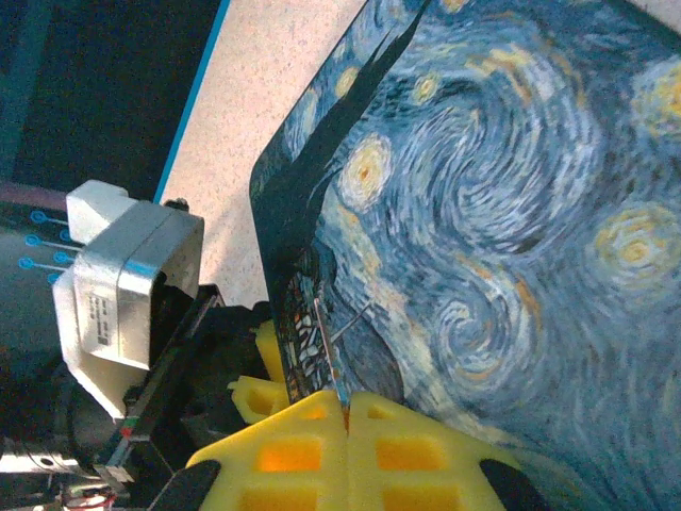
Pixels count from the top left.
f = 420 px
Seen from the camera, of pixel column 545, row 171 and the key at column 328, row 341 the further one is the key at column 328, row 341.
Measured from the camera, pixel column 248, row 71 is 0.42 metres away.
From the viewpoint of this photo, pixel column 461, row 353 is 0.09 metres away.
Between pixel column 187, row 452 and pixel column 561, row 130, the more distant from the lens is pixel column 187, row 452.
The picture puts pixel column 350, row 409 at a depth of 0.08 metres.
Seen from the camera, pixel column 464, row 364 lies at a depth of 0.09 metres.
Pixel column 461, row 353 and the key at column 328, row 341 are 0.05 metres apart.
